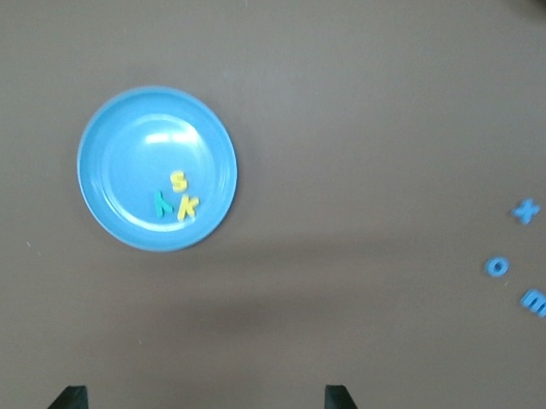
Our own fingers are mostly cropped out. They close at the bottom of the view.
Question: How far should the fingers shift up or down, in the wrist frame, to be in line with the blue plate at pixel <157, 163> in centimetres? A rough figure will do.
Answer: 13 cm up

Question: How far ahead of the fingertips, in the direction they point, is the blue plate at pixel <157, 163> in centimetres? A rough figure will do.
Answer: Around 36 cm

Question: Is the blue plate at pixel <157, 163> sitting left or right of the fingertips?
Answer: Left

